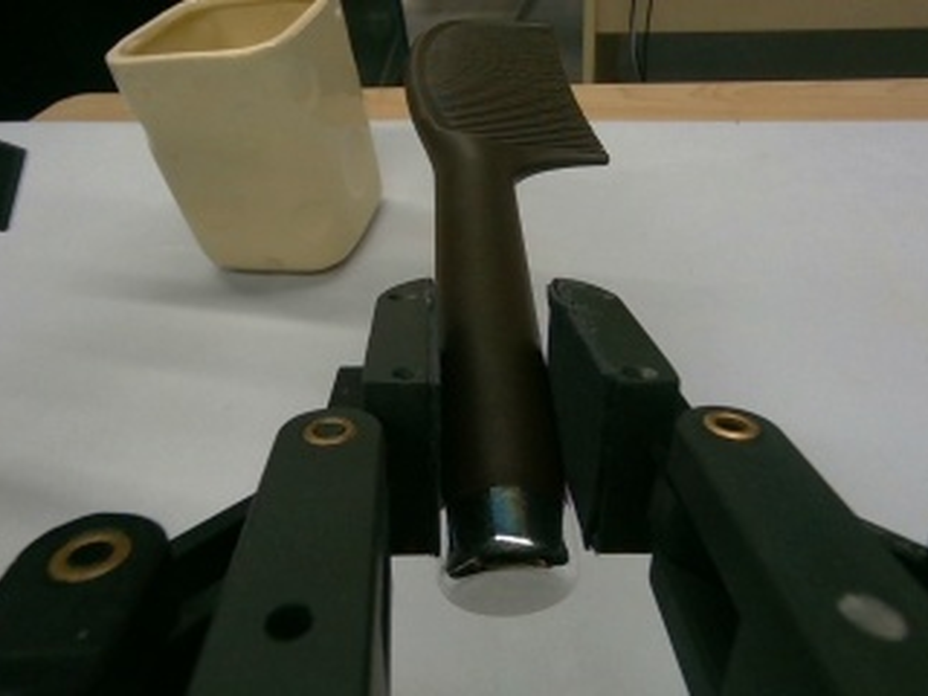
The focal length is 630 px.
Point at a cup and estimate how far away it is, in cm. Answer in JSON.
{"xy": [233, 71], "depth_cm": 23.6}
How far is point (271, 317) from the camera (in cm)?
29.4
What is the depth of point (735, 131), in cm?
36.1
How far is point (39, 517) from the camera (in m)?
0.23
